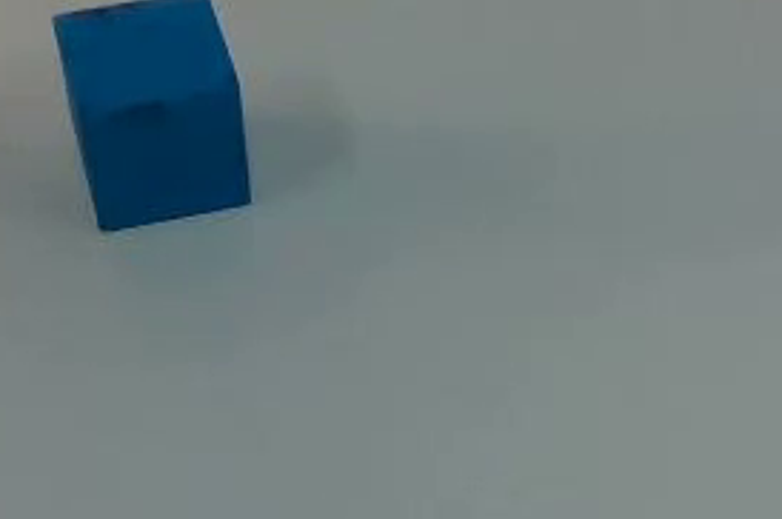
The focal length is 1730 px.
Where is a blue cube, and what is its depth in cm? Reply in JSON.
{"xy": [146, 67], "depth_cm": 53.3}
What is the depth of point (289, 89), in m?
0.604
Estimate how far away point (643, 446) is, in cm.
50.0
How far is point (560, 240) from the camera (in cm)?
55.6
